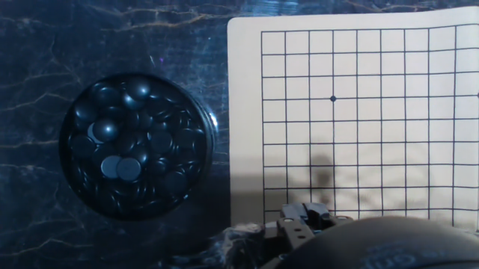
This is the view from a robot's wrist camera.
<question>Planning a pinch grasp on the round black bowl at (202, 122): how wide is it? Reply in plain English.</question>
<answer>Measured across, the round black bowl at (202, 122) comes to 12.5 centimeters.</answer>
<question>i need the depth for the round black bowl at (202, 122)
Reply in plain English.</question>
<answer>The depth at the round black bowl at (202, 122) is 29.7 centimeters.</answer>
